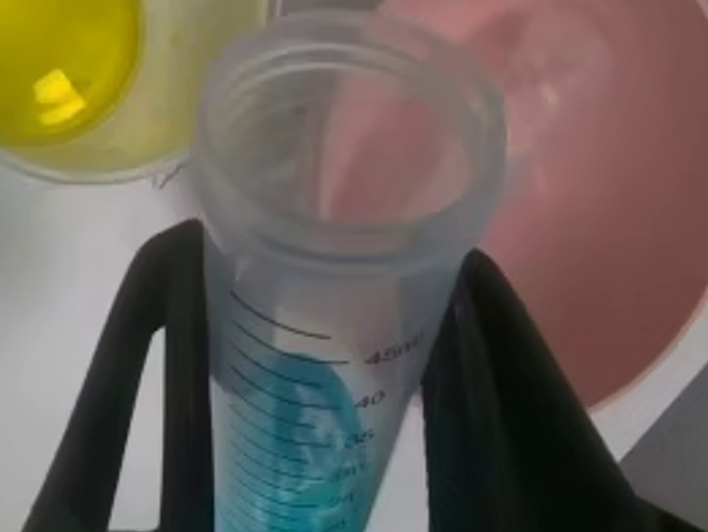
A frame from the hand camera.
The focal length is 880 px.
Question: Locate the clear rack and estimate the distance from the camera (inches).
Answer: not in this picture

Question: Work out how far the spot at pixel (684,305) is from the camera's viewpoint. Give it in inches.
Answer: about 11.9 in

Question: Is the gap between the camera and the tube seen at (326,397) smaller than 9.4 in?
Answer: yes

